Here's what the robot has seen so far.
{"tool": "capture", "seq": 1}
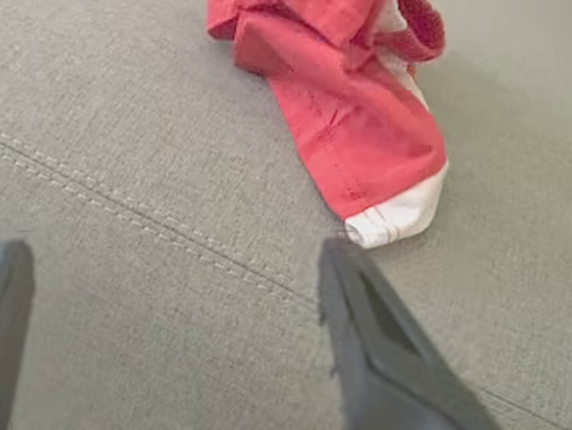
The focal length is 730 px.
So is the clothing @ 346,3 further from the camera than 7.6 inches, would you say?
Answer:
Yep
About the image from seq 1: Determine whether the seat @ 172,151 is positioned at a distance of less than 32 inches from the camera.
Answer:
Yep
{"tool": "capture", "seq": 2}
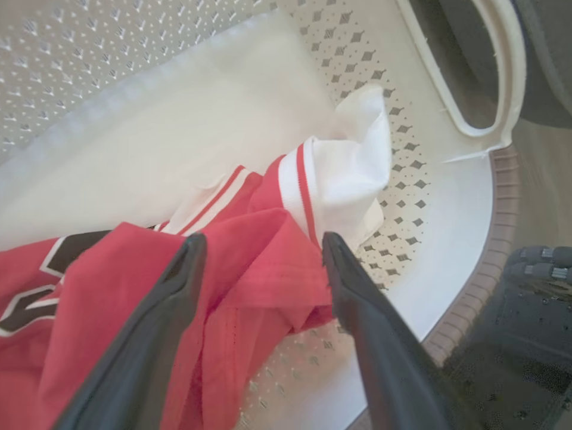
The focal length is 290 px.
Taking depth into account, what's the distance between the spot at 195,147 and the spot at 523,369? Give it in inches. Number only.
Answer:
14.6
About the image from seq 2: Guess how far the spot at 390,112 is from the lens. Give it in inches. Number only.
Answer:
7.6
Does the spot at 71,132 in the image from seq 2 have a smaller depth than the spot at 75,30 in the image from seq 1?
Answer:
Yep
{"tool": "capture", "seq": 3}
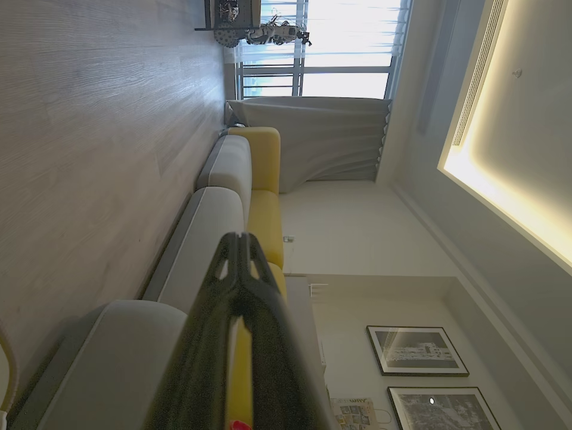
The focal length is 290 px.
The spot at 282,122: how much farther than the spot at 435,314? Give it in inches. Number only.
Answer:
30.4
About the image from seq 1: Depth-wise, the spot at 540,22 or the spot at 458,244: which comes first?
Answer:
spot at 458,244
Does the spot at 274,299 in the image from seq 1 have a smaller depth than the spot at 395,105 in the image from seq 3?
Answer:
Yep
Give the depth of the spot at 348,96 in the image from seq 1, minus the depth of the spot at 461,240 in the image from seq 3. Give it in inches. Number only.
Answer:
-108.4
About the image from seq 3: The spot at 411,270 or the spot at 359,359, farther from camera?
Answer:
spot at 411,270
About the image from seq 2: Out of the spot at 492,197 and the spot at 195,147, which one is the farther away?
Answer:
spot at 195,147
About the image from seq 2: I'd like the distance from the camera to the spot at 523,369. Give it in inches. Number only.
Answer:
11.5
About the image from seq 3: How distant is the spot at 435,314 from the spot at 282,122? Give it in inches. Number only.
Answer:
99.7
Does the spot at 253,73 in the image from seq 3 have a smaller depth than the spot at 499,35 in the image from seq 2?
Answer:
Nope
